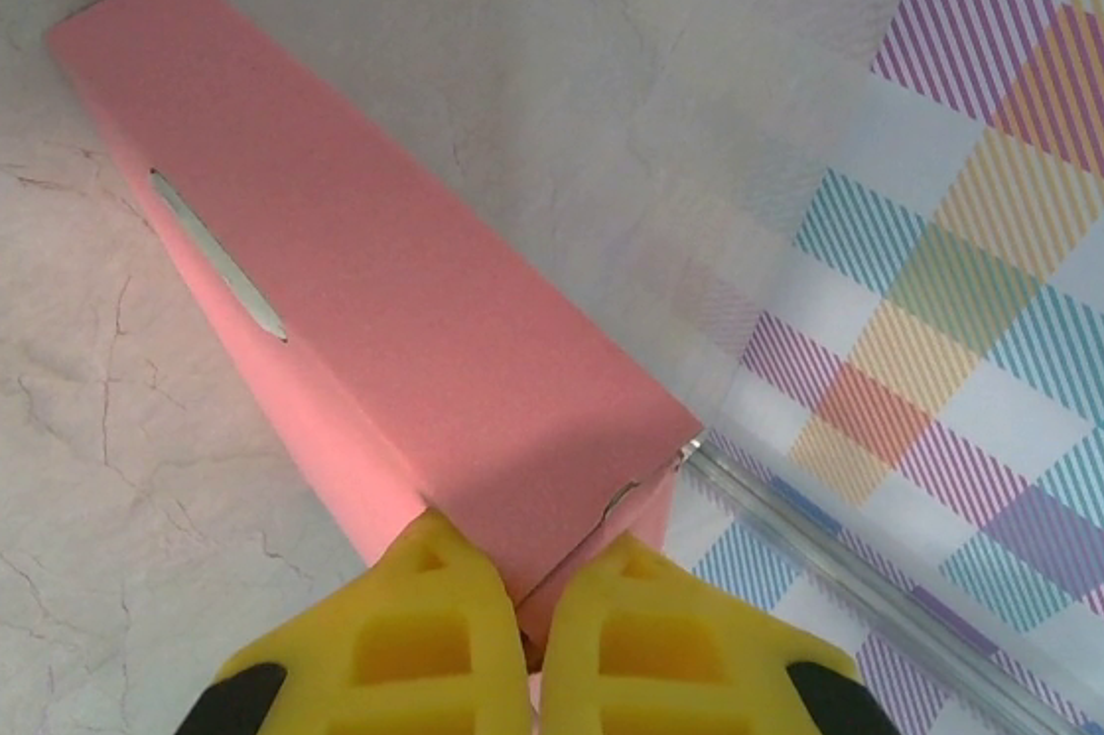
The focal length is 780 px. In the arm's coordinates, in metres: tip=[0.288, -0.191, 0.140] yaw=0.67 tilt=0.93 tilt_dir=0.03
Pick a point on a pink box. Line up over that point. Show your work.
Pink box: at (434, 377)
Spot straight below the gripper: (333, 391)
Error right in the picture ≈ 0.006 m
Error up in the picture ≈ 0.014 m
Picture right, in the arm's axes = (cos(yaw), sin(yaw)) = (cos(0.67), sin(0.67)) = (0.784, 0.621)
Picture up, in the arm's axes = (-sin(yaw), cos(yaw)) = (-0.621, 0.784)
Move = error right × picture right + error up × picture up = 0.006 × (0.784, 0.621) + 0.014 × (-0.621, 0.784) = (-0.004, 0.015) m
Target = tip + move = (0.288, -0.191) + (-0.004, 0.015) = (0.284, -0.176) m
Distance to move = √((-0.004)² + 0.015²) = 0.016 m
Lined up before moving (within 0.02 m)? 0.016 < 0.02, so yes
